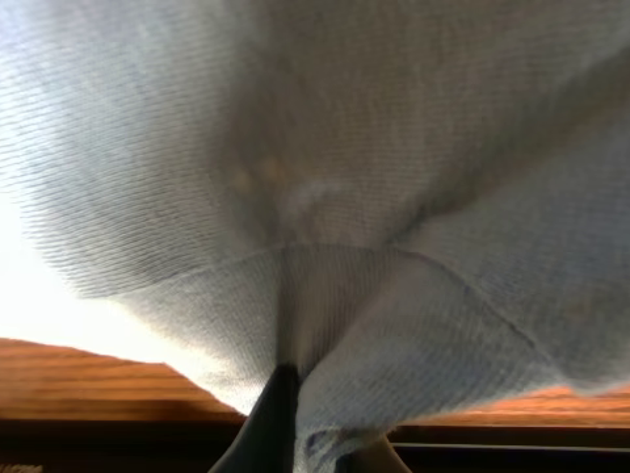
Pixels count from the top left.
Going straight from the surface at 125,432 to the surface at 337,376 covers 15.1 cm.
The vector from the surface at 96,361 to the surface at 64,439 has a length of 10.2 cm.
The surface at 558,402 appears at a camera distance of 12.4 cm.
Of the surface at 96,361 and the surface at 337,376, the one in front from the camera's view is the surface at 337,376.
